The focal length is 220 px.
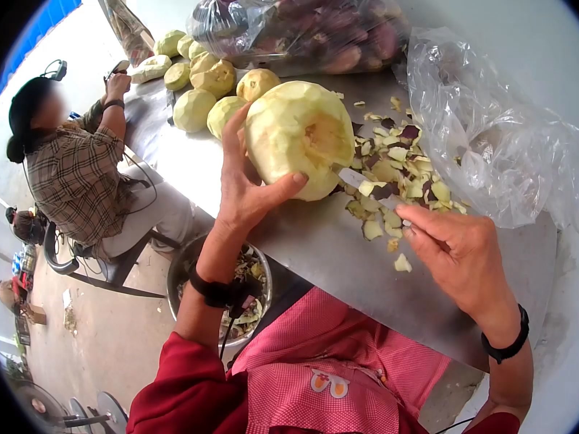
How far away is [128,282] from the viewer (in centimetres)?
121.7

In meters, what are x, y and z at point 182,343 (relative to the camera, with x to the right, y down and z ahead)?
(-0.150, 0.169, 0.243)

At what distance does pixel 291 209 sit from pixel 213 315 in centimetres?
18.4

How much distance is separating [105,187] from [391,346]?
92.5 centimetres

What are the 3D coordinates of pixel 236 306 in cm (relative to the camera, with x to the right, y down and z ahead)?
(-8.1, 13.2, 30.7)

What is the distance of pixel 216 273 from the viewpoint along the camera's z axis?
0.262 metres

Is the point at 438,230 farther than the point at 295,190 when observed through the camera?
No

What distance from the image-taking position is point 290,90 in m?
0.203

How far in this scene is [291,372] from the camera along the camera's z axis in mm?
272

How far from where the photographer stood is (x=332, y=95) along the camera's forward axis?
0.696 feet

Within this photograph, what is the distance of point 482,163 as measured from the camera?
22.3cm

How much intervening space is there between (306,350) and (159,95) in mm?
801

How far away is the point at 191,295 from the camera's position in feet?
0.873

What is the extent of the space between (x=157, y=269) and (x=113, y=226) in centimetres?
67.7

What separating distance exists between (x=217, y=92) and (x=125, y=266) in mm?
835

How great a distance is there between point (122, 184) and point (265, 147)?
2.636ft

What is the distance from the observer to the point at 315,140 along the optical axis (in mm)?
245

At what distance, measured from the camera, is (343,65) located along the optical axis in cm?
38.0

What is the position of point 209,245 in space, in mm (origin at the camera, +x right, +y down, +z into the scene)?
(-98, 34, 260)
